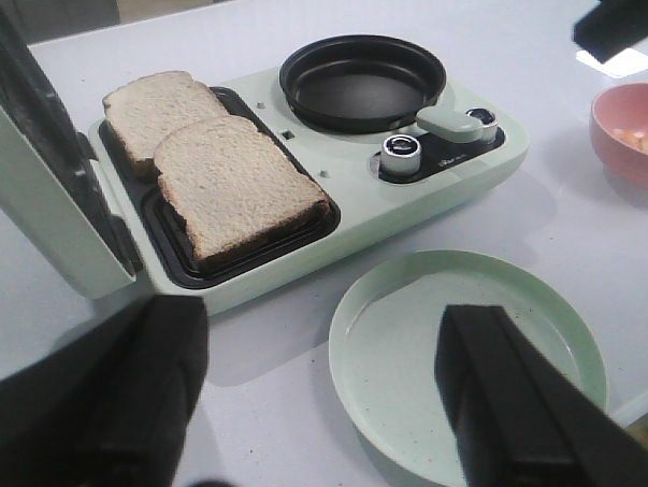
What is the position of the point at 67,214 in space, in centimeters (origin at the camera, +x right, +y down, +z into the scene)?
(-13.0, -1.5, 26.9)

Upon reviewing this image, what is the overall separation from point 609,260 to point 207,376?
1.115 ft

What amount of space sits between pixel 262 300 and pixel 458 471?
18.8 centimetres

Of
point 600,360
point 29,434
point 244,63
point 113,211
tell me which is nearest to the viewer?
point 29,434

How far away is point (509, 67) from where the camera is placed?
67.9 cm

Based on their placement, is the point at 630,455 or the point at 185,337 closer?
the point at 630,455

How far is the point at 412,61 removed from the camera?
55.8cm

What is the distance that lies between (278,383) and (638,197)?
14.95 inches

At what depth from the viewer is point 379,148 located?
1.529ft

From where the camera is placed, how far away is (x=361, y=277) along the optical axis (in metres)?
0.410

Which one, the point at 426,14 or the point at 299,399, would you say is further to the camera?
the point at 426,14

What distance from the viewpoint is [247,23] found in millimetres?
789

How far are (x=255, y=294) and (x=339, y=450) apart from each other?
122 millimetres

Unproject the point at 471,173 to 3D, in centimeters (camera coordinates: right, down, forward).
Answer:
(12.4, -5.9, 43.9)

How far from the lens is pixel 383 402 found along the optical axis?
0.360 metres

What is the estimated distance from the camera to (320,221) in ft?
1.330

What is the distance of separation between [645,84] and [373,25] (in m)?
0.388

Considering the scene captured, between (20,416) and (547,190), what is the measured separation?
1.688ft

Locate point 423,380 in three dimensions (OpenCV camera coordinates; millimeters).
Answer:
(69, 94, 371)

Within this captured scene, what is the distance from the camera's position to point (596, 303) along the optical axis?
1.372 feet

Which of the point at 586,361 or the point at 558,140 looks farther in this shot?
the point at 558,140

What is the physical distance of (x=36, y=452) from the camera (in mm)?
68

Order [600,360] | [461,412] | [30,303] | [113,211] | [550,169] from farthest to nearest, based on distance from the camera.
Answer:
[550,169] → [30,303] → [113,211] → [600,360] → [461,412]
